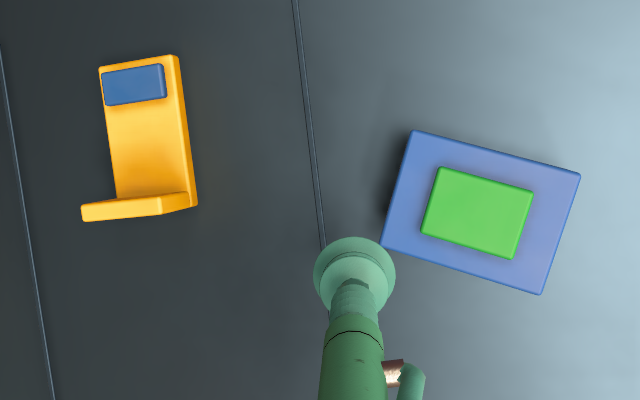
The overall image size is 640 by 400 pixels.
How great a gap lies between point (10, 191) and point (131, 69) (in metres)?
0.128

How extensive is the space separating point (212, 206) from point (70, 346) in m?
0.142

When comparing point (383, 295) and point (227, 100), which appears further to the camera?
point (227, 100)

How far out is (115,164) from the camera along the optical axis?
0.349m

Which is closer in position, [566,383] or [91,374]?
[566,383]

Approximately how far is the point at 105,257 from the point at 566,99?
0.945ft

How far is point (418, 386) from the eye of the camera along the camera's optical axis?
0.143 metres

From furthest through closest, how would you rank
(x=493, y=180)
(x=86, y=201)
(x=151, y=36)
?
1. (x=86, y=201)
2. (x=151, y=36)
3. (x=493, y=180)

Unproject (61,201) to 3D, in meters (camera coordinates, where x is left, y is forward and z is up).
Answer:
(0.168, 0.373, -0.001)

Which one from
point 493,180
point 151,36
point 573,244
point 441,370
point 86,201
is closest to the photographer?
point 493,180

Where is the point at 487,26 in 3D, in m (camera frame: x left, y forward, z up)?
(-0.087, 0.299, 0.090)

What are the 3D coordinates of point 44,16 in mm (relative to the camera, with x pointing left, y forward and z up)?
(173, 362, 115)

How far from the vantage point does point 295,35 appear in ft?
1.055

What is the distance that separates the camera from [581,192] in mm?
296

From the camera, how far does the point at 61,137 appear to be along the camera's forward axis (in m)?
0.368

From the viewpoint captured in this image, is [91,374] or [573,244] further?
[91,374]

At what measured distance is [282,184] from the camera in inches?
13.20

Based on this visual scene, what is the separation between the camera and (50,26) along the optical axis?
0.362 m

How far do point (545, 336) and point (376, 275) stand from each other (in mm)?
145

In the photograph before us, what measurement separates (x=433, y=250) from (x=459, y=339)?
2.80 inches

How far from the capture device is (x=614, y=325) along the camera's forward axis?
0.981 ft

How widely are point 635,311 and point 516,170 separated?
106 mm

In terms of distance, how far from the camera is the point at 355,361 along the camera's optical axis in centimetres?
14.7
